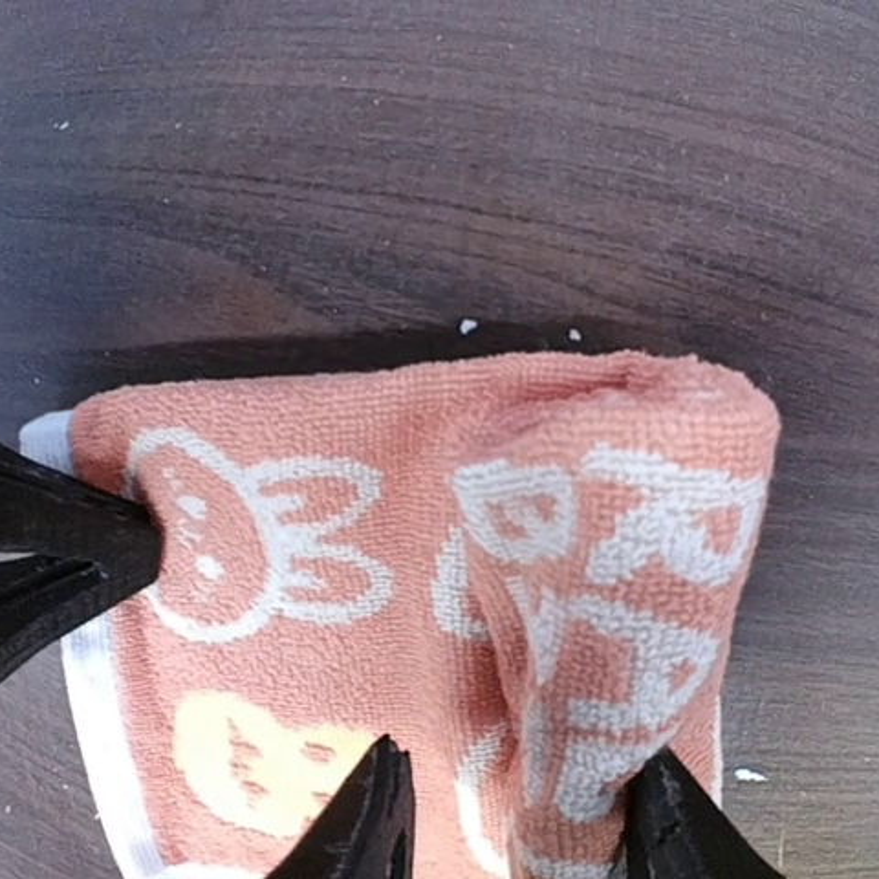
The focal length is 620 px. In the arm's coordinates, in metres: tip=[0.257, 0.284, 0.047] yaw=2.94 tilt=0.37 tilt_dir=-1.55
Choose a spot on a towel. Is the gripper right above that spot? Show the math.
Towel: at (471, 559)
Going straight down, the gripper lands at: (517, 768)
Error right in the image ≈ -0.008 m
Error up in the image ≈ 0.034 m
Image right, in the arm's axes = (cos(yaw), sin(yaw)) = (cos(2.94), sin(2.94)) = (-0.980, 0.200)
Image up, in the arm's axes = (-sin(yaw), cos(yaw)) = (-0.200, -0.980)
Move = error right * image right + error up * image up = -0.008 * (-0.980, 0.200) + 0.034 * (-0.200, -0.980) = (0.001, -0.035) m
Goal = tip + move = (0.257, 0.284) + (0.001, -0.035) = (0.258, 0.249) m
Distance to move = sqrt(0.001^2 + (-0.035)^2) = 0.035 m
Lined up (within 0.02 m)? 0.035 >= 0.02, so no
